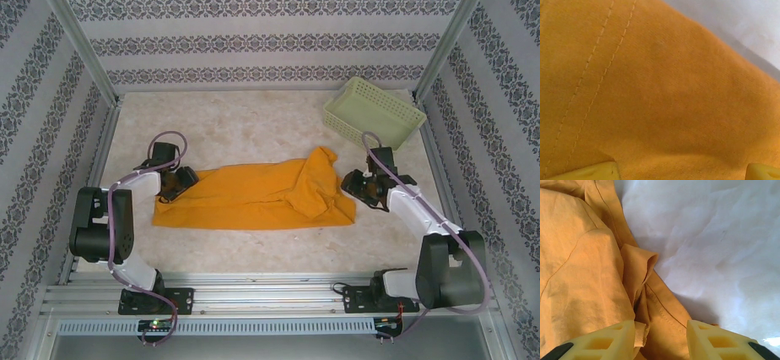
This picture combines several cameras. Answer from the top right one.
Looking at the image, is the double-stitched hem located at (595, 63) situated on the gripper's left or right?
left

How far is it, along the gripper's heading, from the fingertips to the double-stitched hem located at (595, 63) (m)?
about 0.008 meters

Looking at this wrist-camera photo, should the end effector go up or down to be pointed right at the double-stitched hem located at (595, 63)?
up

